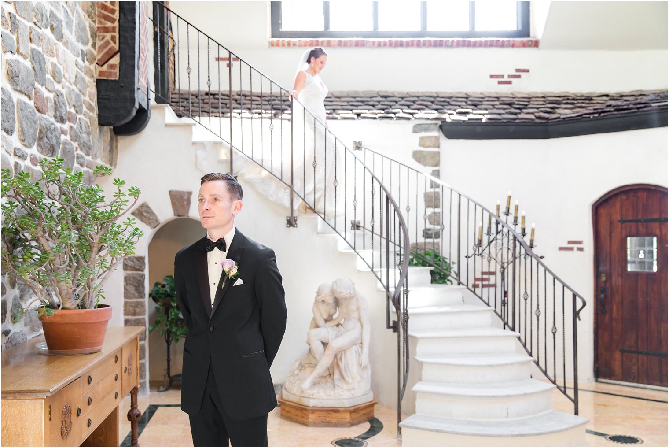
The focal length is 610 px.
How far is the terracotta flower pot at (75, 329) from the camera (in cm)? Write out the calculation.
Endpoints: (39, 319), (112, 310)
Actual span ≈ 33.2 cm
Span in pixels = √((112 − 39)² + (319 − 310)²) = 74 px
Depth = focal length × actual span ÷ span in pixels = 610 × 33.2 ÷ 74 = 273.7 cm
